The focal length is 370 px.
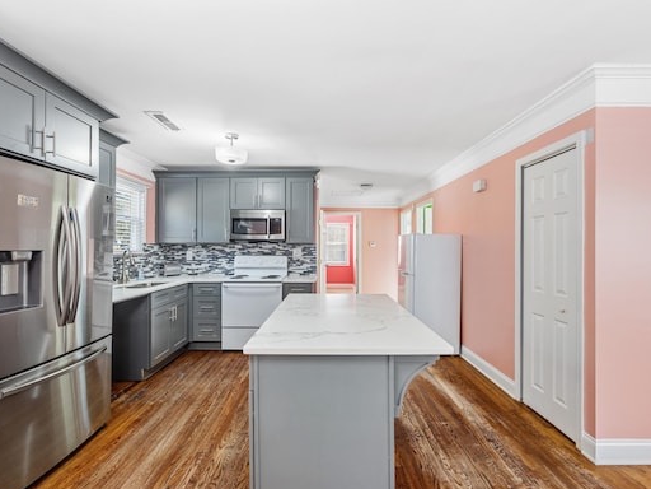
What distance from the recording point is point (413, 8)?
1679 millimetres

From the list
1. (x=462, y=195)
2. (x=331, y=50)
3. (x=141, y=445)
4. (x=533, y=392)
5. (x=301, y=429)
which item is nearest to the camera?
(x=301, y=429)

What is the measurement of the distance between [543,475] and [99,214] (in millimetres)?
3151

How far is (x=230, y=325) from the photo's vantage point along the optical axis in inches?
183

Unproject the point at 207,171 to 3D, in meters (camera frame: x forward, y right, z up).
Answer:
(5.08, -1.58, 0.98)

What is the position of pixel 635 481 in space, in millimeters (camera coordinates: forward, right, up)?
(2034, 1714, -1312)

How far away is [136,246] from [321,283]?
9.68 feet

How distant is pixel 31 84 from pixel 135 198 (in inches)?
106

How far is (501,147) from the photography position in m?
3.45

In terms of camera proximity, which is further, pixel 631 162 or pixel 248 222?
pixel 248 222

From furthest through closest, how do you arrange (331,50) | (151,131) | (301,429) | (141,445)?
1. (151,131)
2. (141,445)
3. (331,50)
4. (301,429)

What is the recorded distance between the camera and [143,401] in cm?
316

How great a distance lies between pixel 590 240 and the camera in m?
2.29

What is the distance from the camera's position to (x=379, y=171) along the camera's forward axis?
5.29m

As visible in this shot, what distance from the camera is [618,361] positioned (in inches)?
87.4

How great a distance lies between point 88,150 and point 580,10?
2.98 meters

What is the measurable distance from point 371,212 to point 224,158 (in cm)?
549

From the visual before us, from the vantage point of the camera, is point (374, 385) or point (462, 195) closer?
point (374, 385)

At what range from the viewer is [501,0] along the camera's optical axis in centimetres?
162

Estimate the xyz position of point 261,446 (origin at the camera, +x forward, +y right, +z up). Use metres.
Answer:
(1.69, -0.29, -0.91)

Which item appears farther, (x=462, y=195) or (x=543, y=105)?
(x=462, y=195)

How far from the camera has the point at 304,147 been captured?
401 cm

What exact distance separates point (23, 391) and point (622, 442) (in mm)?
3351
